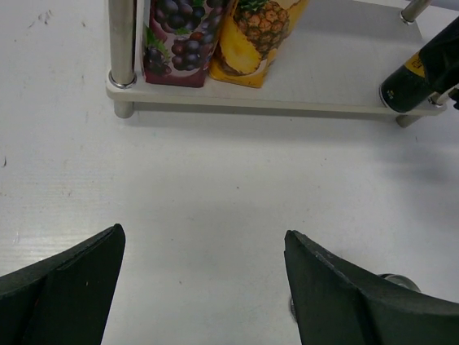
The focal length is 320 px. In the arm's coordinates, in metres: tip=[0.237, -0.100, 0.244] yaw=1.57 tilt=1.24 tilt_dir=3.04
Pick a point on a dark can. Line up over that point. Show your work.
Dark can: at (404, 90)
Spot straight below the gripper: (154, 280)
Gap right in the picture ≈ 0.307 m
Gap up in the picture ≈ 0.251 m
Picture right, in the arm's axes = (cos(yaw), sin(yaw)) = (cos(1.57), sin(1.57)) = (0.001, 1.000)
Picture up, in the arm's axes = (-sin(yaw), cos(yaw)) = (-1.000, 0.001)
Move = gap right × picture right + gap up × picture up = 0.307 × (0.001, 1.000) + 0.251 × (-1.000, 0.001) = (-0.251, 0.307) m
Goal = tip + move = (0.237, -0.100) + (-0.251, 0.307) = (-0.014, 0.207) m
Distance to move = √((-0.251)² + 0.307²) = 0.397 m
Lined up before moving (within 0.02 m)? 0.397 ≥ 0.02, so no
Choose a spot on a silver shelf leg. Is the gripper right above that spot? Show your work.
Silver shelf leg: at (128, 11)
Spot straight below the gripper: (154, 280)
Gap right in the picture ≈ -0.053 m
Gap up in the picture ≈ 0.204 m
Picture right, in the arm's axes = (cos(yaw), sin(yaw)) = (cos(1.57), sin(1.57)) = (0.001, 1.000)
Picture up, in the arm's axes = (-sin(yaw), cos(yaw)) = (-1.000, 0.001)
Move = gap right × picture right + gap up × picture up = -0.053 × (0.001, 1.000) + 0.204 × (-1.000, 0.001) = (-0.204, -0.053) m
Goal = tip + move = (0.237, -0.100) + (-0.204, -0.053) = (0.033, -0.153) m
Distance to move = √((-0.204)² + (-0.053)²) = 0.211 m
Lined up (within 0.02 m)? 0.211 ≥ 0.02, so no
